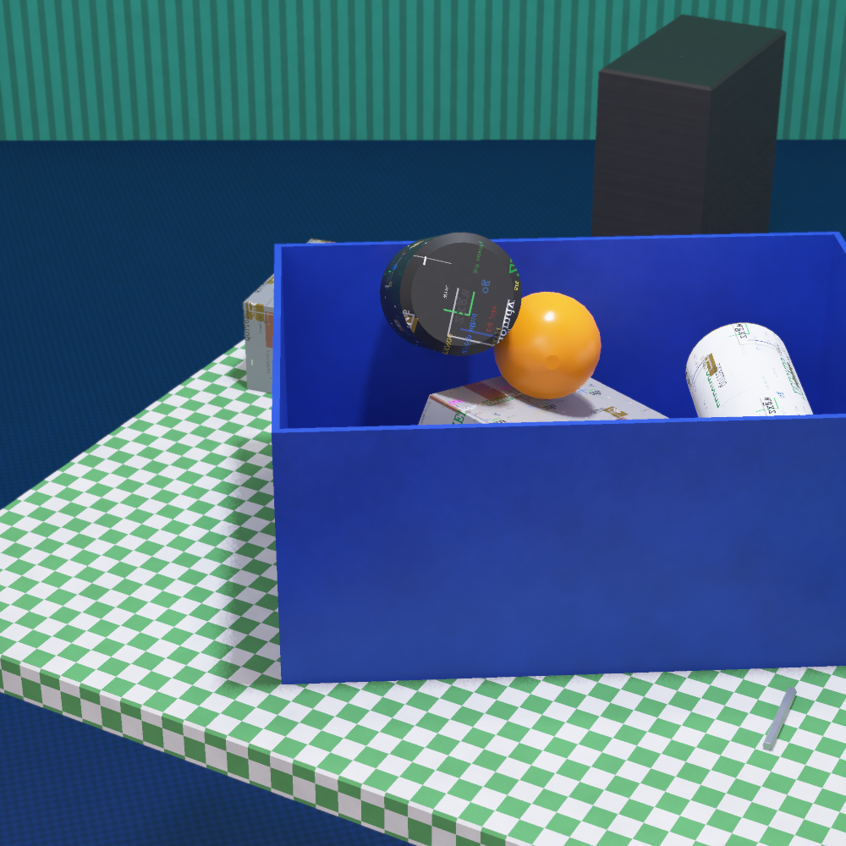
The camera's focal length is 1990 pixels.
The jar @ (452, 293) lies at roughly one hundred seventeen centimetres from the camera.
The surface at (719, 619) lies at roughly one hundred seventeen centimetres from the camera.
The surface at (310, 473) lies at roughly one hundred eleven centimetres from the camera.
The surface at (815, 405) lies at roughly one hundred forty centimetres from the camera.
